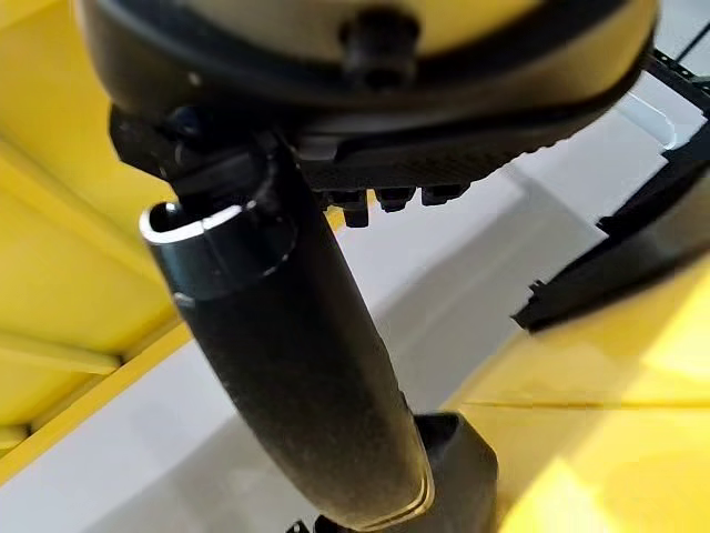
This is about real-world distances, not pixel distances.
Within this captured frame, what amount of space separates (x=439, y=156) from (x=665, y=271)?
0.287 meters

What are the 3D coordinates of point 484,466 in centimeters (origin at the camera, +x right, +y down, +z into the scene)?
(6.4, 9.3, 16.4)

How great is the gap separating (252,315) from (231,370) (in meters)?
0.015

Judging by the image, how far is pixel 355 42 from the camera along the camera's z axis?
0.046m

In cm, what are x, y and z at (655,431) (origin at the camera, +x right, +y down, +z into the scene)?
(13.1, 6.7, 14.3)

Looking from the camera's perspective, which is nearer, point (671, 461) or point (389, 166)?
point (389, 166)

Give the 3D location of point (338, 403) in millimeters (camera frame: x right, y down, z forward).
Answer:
(-3, 28, 73)

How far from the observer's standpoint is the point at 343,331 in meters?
0.069

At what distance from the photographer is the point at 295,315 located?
2.45 inches

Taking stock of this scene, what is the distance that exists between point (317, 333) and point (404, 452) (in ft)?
0.161

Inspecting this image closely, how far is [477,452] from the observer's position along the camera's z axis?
164 mm

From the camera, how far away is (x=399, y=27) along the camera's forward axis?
44 millimetres

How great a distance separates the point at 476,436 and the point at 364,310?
5.13 inches

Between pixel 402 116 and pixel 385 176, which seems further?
pixel 385 176

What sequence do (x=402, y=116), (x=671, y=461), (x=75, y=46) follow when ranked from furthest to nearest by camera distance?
(x=75, y=46) → (x=671, y=461) → (x=402, y=116)

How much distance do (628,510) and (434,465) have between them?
7.2cm

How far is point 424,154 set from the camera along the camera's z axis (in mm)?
64

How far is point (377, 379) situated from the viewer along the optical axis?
78 mm

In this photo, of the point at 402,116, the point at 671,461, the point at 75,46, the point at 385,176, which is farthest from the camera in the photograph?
the point at 75,46

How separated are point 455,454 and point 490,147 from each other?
0.144 metres

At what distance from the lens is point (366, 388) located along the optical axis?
0.075 meters

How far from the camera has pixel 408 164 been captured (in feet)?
0.227

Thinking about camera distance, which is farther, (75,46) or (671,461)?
(75,46)
